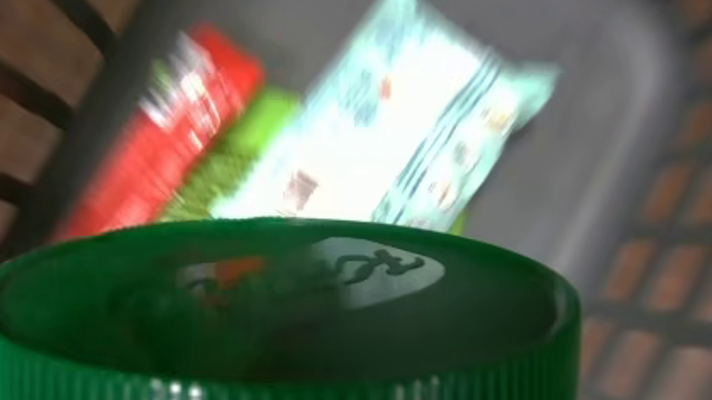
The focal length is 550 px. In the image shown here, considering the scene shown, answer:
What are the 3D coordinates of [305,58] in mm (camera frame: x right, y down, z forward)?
(-23, -63, 248)

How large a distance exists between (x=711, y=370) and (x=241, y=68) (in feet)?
0.626

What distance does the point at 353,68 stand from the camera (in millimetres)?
227

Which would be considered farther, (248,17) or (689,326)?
(248,17)

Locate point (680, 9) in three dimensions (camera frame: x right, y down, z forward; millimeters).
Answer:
(135, -80, 253)

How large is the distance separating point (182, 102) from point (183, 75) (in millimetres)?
11

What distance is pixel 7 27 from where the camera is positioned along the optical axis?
0.158 metres

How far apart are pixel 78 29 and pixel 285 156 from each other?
0.297ft

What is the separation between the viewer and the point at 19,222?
0.703 feet

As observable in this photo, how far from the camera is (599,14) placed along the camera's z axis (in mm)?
265

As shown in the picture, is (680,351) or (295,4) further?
(295,4)

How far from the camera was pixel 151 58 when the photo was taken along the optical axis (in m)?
0.233

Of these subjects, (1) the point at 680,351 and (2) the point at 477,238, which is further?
(2) the point at 477,238

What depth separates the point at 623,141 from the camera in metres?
0.263

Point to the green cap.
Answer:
(275, 353)

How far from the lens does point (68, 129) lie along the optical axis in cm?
21.6

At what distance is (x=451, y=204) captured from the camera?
228 millimetres

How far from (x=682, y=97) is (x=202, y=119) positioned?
0.204m
